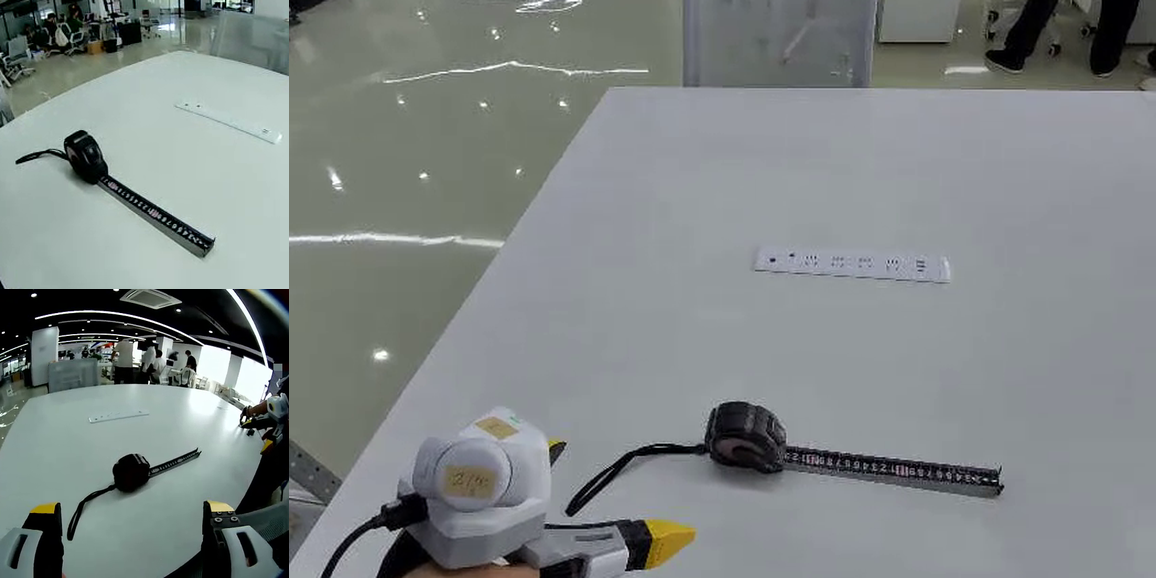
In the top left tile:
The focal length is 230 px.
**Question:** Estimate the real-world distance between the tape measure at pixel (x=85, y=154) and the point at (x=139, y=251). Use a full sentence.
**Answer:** The tape measure at pixel (x=85, y=154) and the point at (x=139, y=251) are 0.190 meters apart.

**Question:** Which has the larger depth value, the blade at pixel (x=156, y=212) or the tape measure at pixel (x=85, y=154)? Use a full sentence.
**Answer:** As for the blade at pixel (x=156, y=212) and the tape measure at pixel (x=85, y=154), the farther away is the tape measure.

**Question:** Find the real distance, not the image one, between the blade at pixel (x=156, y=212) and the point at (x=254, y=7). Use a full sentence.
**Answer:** The distance from the blade at pixel (x=156, y=212) to the point at (x=254, y=7) is 6.321 meters.

